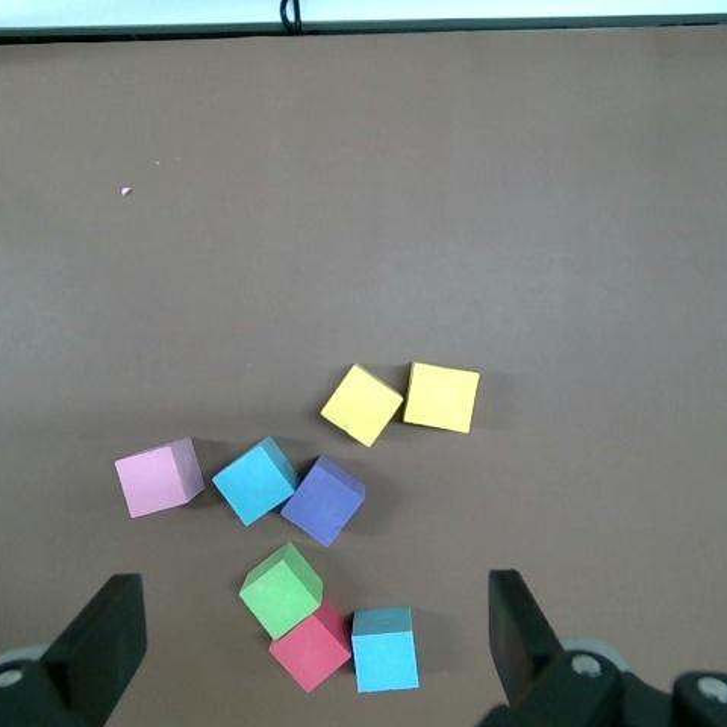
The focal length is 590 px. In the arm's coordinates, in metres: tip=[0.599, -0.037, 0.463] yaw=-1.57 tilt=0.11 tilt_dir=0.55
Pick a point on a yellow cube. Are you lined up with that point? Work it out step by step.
Yellow cube: pixel (361, 408)
Spot straight below the gripper: (366, 417)
Gap right in the image ≈ -0.005 m
Gap up in the image ≈ 0.009 m
Image right, in the arm's axes = (cos(yaw), sin(yaw)) = (cos(-1.57), sin(-1.57)) = (0.001, -1.000)
Image up, in the arm's axes = (-sin(yaw), cos(yaw)) = (1.000, 0.001)
Move = gap right × image right + gap up × image up = -0.005 × (0.001, -1.000) + 0.009 × (1.000, 0.001) = (0.009, 0.005) m
Target = tip + move = (0.599, -0.037) + (0.009, 0.005) = (0.608, -0.032) m
Distance to move = √(0.009² + 0.005²) = 0.010 m
Lined up (within 0.02 m)? 0.010 < 0.02, so yes
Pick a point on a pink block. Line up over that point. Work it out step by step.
Pink block: pixel (162, 476)
Spot straight below the gripper: (366, 417)
Gap right in the image ≈ -0.200 m
Gap up in the image ≈ -0.055 m
Image right, in the arm's axes = (cos(yaw), sin(yaw)) = (cos(-1.57), sin(-1.57)) = (0.001, -1.000)
Image up, in the arm's axes = (-sin(yaw), cos(yaw)) = (1.000, 0.001)
Move = gap right × image right + gap up × image up = -0.200 × (0.001, -1.000) + (-0.055) × (1.000, 0.001) = (-0.055, 0.200) m
Target = tip + move = (0.599, -0.037) + (-0.055, 0.200) = (0.544, 0.163) m
Distance to move = √((-0.055)² + 0.200²) = 0.207 m
Lined up to begin with (within 0.02 m)? 0.207 ≥ 0.02, so no
